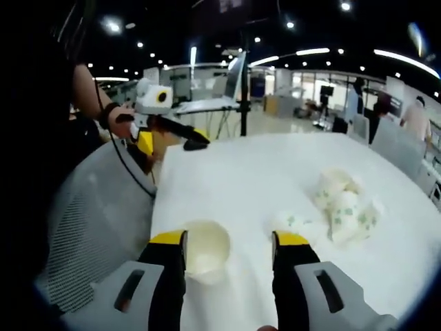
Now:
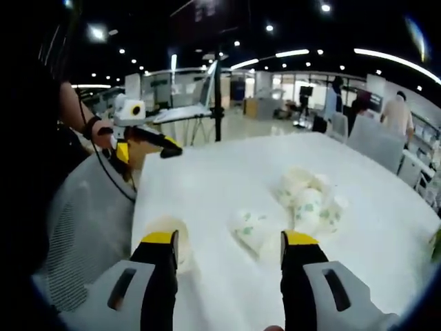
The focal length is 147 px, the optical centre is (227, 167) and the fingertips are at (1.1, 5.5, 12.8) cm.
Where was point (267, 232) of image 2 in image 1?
[313, 237]
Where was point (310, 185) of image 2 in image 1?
[346, 187]
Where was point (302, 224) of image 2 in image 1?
[342, 228]
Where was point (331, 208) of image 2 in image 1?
[368, 213]
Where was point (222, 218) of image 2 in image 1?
[256, 219]
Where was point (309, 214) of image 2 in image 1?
[349, 218]
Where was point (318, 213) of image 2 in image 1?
[357, 217]
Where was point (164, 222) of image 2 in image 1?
[198, 223]
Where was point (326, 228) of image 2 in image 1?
[362, 233]
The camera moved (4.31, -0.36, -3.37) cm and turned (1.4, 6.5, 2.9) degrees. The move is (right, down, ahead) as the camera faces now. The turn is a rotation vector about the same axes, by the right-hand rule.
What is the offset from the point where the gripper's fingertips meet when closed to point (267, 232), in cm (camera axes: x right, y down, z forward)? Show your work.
Match in image 1: (313, 237)
Lens distortion: too large to triangulate
Depth ≈ 19.9 cm
Right of the camera ≈ 6.0 cm
Down from the camera ≈ 9.7 cm
Offset = (right, down, depth) − fingertips = (6.0, 9.7, 19.9) − (1.1, 5.5, 12.8) = (4.9, 4.2, 7.1) cm
Between the fingers? no
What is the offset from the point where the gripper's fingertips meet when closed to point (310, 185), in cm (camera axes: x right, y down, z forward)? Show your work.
Match in image 1: (346, 187)
Lens distortion: too large to triangulate
Depth ≈ 28.7 cm
Right of the camera ≈ 18.3 cm
Down from the camera ≈ 3.8 cm
Offset = (right, down, depth) − fingertips = (18.3, 3.8, 28.7) − (1.1, 5.5, 12.8) = (17.2, -1.7, 15.9) cm
Between the fingers? no
